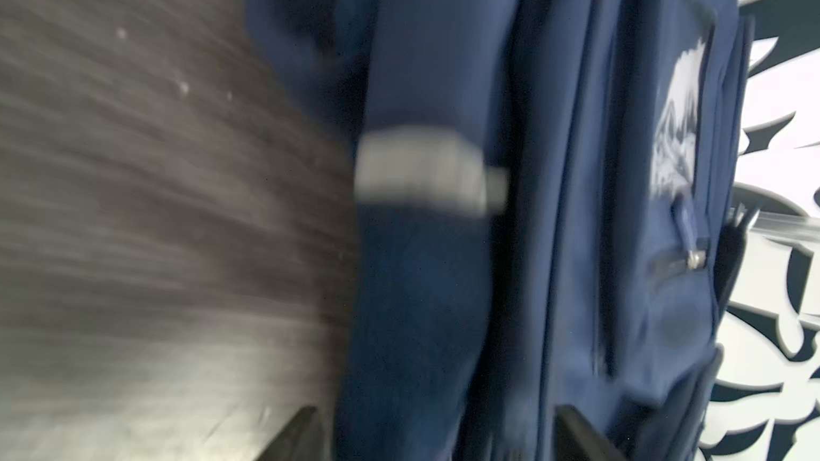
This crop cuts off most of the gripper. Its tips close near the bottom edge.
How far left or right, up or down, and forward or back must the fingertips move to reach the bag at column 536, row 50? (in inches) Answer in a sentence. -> Shift 1 inch to the right, 3 inches up and 2 inches forward.
